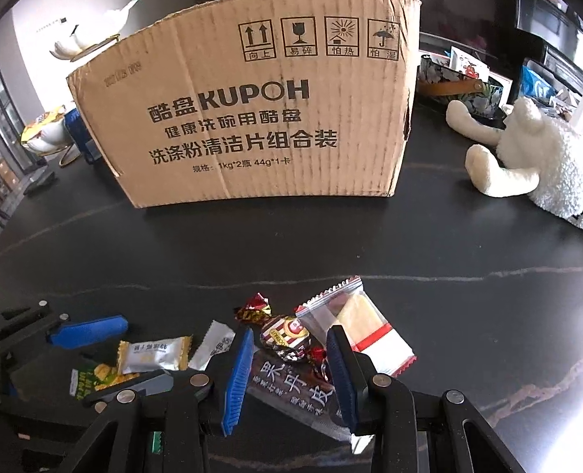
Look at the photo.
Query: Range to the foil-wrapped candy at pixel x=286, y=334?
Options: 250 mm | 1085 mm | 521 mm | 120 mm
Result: 120 mm
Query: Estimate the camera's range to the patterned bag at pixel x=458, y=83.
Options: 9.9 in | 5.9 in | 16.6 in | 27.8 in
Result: 9.9 in
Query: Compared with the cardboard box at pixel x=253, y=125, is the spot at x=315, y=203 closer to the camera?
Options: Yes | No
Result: No
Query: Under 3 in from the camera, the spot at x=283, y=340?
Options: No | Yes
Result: No
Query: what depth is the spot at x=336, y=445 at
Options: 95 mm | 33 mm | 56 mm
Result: 95 mm
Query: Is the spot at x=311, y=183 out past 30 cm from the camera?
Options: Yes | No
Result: No
